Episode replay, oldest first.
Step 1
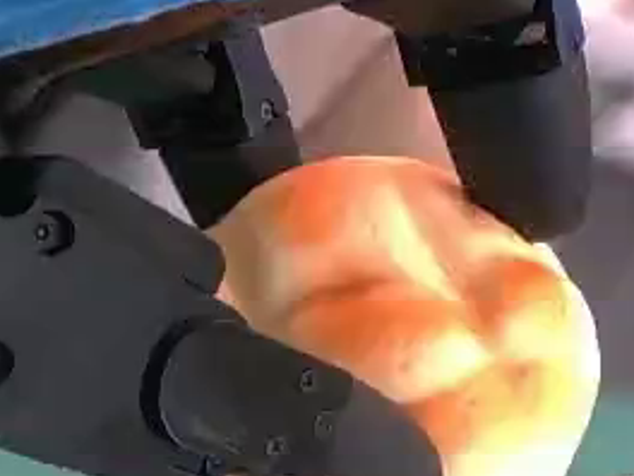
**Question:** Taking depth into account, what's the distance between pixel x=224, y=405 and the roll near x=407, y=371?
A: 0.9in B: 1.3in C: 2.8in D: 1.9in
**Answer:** D

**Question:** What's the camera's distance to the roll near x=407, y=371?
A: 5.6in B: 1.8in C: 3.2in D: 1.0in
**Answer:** A

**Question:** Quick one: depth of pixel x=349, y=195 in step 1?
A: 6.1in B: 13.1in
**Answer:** A

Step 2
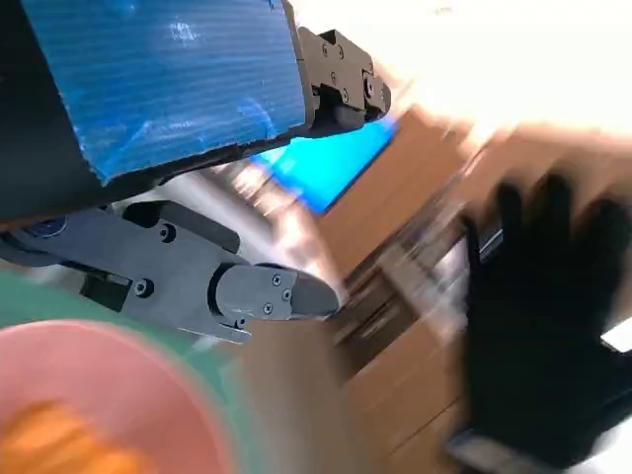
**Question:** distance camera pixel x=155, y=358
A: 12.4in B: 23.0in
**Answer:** A

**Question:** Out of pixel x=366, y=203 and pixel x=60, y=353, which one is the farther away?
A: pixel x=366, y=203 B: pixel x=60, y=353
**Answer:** A

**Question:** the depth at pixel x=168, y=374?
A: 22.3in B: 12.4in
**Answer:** B

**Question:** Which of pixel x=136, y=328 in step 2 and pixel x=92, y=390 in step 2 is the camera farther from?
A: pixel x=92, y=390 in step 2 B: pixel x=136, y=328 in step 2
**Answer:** B

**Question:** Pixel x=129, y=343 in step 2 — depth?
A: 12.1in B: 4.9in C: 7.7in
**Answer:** A

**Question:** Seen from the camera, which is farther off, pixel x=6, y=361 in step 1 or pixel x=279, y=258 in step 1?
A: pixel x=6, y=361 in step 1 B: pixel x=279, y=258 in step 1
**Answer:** B

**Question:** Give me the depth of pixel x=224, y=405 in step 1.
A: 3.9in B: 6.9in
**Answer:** A

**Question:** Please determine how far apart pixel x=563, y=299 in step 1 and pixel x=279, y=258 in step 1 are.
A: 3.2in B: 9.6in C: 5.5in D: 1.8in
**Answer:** D

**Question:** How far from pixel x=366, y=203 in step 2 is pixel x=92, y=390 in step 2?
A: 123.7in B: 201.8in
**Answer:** A

